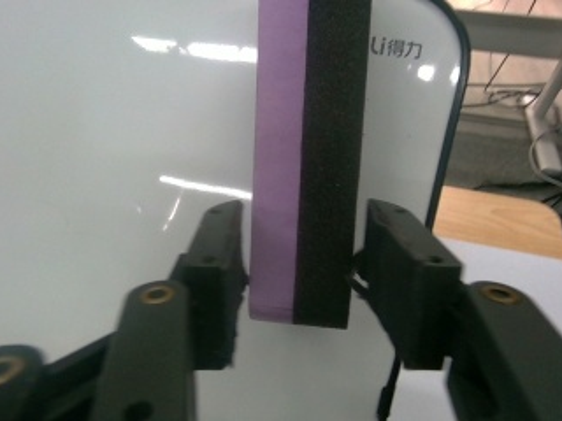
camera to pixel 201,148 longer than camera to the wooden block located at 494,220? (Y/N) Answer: N.
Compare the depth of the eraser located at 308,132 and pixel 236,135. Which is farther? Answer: I'd go with pixel 236,135.
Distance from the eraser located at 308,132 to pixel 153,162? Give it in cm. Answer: The distance is about 8.8 centimetres.
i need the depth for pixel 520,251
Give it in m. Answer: Around 0.399 metres.
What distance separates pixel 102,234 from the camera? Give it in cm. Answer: Roughly 16.8 centimetres from the viewpoint.
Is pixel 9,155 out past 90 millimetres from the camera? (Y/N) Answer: Y.
